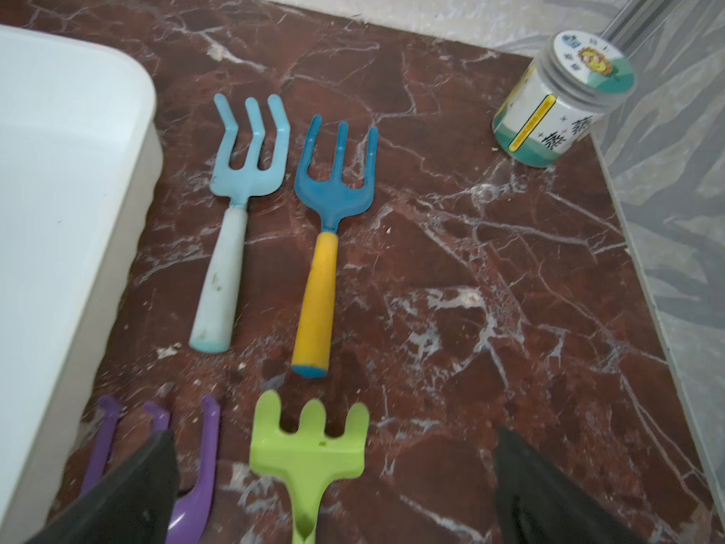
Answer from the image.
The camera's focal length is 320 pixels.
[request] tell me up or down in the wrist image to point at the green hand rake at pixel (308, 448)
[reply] It's down.
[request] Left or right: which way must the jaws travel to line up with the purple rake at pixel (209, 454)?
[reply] From what I can see, left.
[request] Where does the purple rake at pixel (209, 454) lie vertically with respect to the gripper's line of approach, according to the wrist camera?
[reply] 10.1 cm down in the wrist view.
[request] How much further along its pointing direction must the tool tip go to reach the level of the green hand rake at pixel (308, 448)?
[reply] It's 6.9 cm.
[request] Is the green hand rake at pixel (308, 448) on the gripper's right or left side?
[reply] The answer is left.
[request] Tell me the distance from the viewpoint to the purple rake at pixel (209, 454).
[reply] About 19.9 cm.
